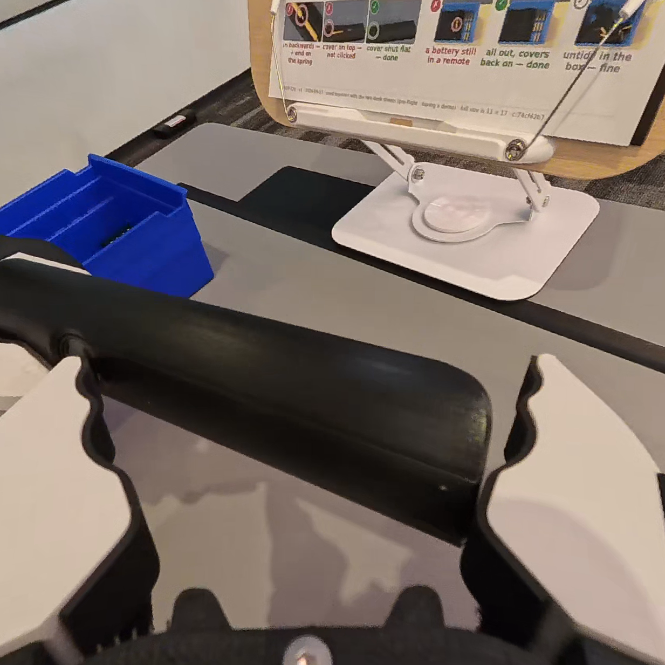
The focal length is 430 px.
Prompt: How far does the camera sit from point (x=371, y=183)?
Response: Approx. 545mm.

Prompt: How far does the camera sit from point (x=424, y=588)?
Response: Approx. 59mm.

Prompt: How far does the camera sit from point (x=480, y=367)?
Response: Approx. 337mm.

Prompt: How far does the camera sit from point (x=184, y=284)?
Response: Approx. 451mm.

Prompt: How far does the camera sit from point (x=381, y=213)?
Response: Approx. 491mm.

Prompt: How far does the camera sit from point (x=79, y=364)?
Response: Approx. 109mm.

